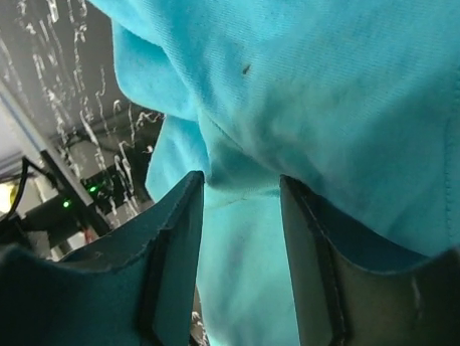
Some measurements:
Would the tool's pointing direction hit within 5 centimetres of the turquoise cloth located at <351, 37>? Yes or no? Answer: No.
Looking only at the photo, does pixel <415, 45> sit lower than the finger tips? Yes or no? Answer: No.
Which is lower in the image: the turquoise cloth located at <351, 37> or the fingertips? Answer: The fingertips.
